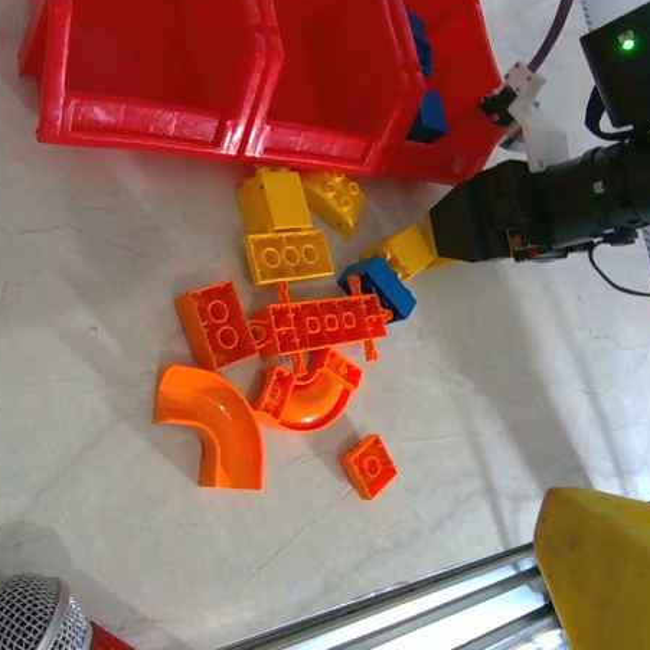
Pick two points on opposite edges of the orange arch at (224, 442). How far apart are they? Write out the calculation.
True size ≈ 8.8 cm
Opposite edges: (167, 366), (258, 488)
Apparent size = √((258 − 167)² + (488 − 366)²) = 152 px
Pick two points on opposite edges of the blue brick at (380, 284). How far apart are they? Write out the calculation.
True size ≈ 5.5 cm
Opposite edges: (350, 265), (414, 307)
Apparent size = √((414 − 350)² + (307 − 265)²) = 77 px
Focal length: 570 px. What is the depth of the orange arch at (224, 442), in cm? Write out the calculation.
Depth = focal length × true size / apparent size = 570 × 8.8 / 152 = 33.0 cm
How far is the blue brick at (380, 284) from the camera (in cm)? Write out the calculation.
Depth = focal length × true size / apparent size = 570 × 5.5 / 77 = 40.7 cm
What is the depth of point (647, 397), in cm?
63.3
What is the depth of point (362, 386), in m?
0.405
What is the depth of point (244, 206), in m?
0.377
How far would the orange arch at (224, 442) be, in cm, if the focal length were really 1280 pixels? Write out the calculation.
Depth = focal length × true size / apparent size = 1280 × 8.8 / 152 = 74.1 cm
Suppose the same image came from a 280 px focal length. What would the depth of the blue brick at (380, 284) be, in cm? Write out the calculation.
Depth = focal length × true size / apparent size = 280 × 5.5 / 77 = 20.0 cm
